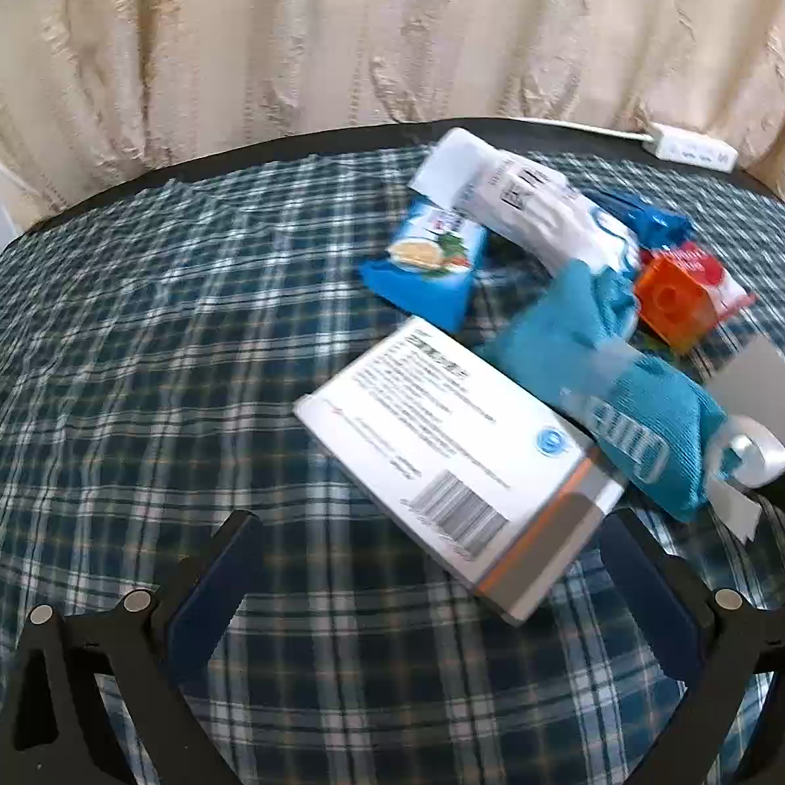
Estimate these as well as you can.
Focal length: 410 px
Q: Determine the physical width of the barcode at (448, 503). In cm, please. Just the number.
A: 1.5
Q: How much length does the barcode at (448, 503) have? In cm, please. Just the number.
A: 2.5
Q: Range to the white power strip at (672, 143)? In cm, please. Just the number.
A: 39.6
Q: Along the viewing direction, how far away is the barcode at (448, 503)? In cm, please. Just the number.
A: 11.8
